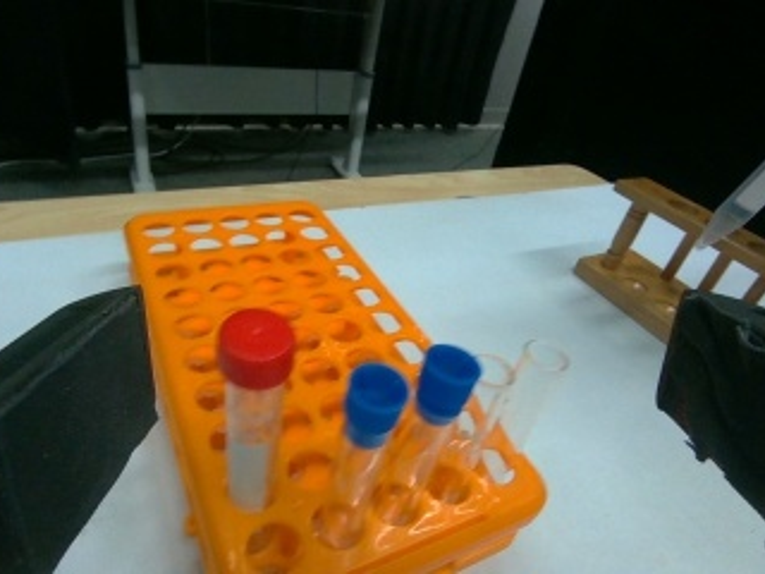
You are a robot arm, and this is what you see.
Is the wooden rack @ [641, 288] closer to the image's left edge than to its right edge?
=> no
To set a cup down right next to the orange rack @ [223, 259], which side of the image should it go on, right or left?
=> left
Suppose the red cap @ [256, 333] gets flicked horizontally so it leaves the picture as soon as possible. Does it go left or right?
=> left
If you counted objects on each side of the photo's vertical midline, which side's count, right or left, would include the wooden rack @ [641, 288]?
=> right
